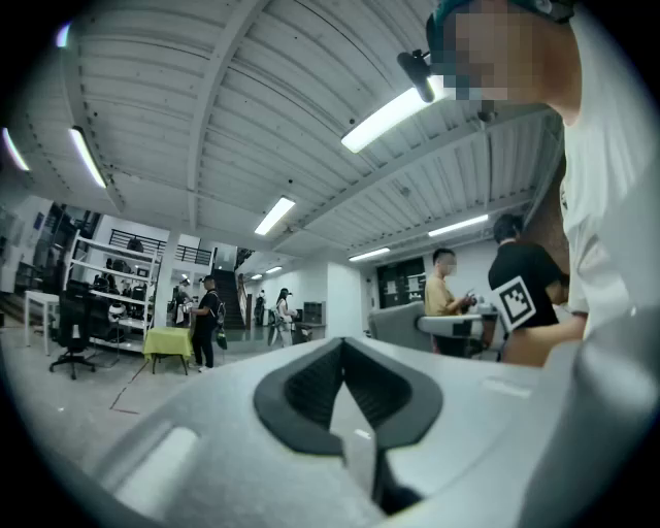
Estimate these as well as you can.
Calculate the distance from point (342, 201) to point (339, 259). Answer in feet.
Best guess: 8.7 ft.
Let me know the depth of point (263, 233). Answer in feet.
The depth is 9.0 ft.
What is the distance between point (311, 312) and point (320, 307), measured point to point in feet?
Best guess: 1.4 ft.
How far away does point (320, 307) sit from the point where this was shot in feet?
About 13.6 ft from the camera.
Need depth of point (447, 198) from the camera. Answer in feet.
Close to 8.1 ft.
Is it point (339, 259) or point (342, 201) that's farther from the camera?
Point (339, 259) is the farther one.
